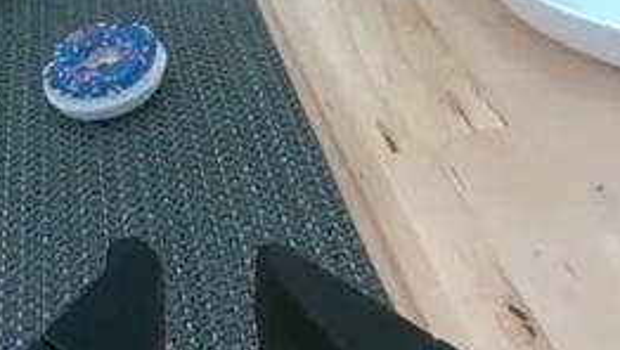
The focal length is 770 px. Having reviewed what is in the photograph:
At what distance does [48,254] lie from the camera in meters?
0.243

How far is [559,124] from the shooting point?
267 millimetres

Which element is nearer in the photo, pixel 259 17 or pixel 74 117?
pixel 74 117

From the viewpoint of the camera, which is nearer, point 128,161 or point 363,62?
point 128,161

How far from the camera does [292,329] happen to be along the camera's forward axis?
9.1 centimetres

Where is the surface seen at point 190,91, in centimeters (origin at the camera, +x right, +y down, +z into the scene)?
(-4.6, -3.2, 29.7)

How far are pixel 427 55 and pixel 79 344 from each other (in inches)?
9.57

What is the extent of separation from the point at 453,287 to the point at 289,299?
141 millimetres

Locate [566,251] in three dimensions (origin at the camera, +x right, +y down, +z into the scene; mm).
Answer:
(67, 20, 231)

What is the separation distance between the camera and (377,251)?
235 mm

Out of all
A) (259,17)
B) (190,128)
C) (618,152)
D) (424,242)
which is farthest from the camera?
(259,17)

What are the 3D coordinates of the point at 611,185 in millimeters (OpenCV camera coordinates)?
(84, 3, 247)

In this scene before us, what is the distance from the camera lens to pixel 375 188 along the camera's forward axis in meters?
0.253

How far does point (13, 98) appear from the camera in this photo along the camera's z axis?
0.307 meters

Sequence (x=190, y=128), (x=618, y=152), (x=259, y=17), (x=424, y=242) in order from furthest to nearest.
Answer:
(x=259, y=17) > (x=190, y=128) > (x=618, y=152) > (x=424, y=242)

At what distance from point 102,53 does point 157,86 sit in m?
0.025

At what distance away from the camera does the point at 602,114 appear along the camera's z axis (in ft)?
0.882

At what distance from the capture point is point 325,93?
0.290 metres

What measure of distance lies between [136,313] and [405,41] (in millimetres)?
240

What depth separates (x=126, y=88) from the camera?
0.922ft

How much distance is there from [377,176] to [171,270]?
0.072m

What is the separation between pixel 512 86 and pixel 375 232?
0.262 ft
